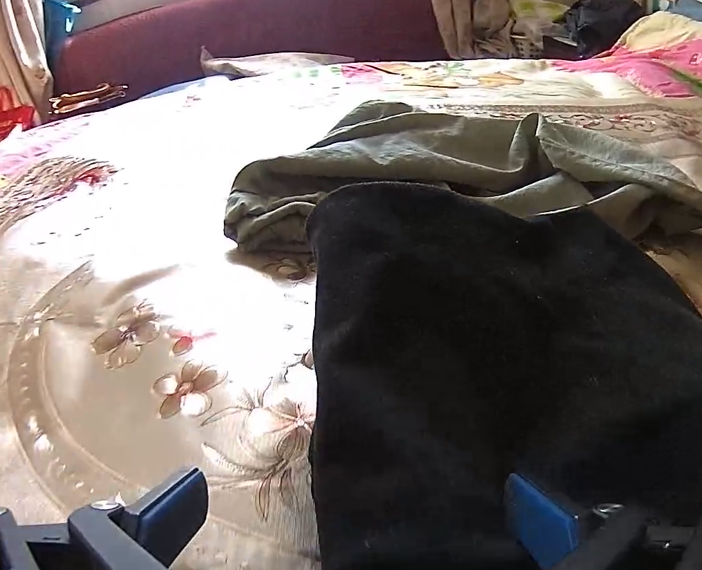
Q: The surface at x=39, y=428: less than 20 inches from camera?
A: Yes.
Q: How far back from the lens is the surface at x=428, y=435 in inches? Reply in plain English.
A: It's 6.0 inches away.
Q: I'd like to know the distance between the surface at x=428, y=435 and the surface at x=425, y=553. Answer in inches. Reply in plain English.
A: Estimated: 1.5 inches.
